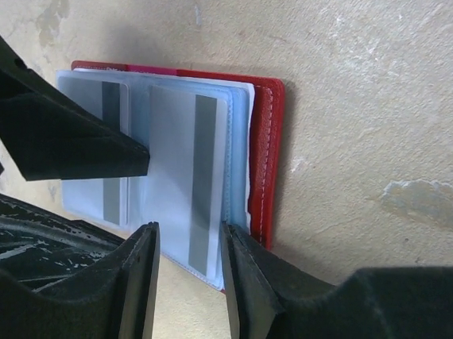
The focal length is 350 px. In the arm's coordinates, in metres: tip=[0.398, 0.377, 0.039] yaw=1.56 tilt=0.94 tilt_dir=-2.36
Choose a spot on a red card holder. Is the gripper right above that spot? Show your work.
Red card holder: pixel (269, 88)
Spot straight below the gripper: (211, 206)
Offset right in the image ≈ 0.026 m
Offset up in the image ≈ 0.053 m
Image right, in the arm's axes = (cos(yaw), sin(yaw)) = (cos(1.56), sin(1.56)) = (0.011, 1.000)
Image up, in the arm's axes = (-sin(yaw), cos(yaw)) = (-1.000, 0.011)
Move = offset right * image right + offset up * image up = 0.026 * (0.011, 1.000) + 0.053 * (-1.000, 0.011) = (-0.053, 0.027) m
New position = tip + move = (0.398, 0.377) + (-0.053, 0.027) = (0.345, 0.404) m
Distance to move = sqrt((-0.053)^2 + 0.027^2) = 0.059 m
Lined up (within 0.02 m)? 0.059 >= 0.02, so no
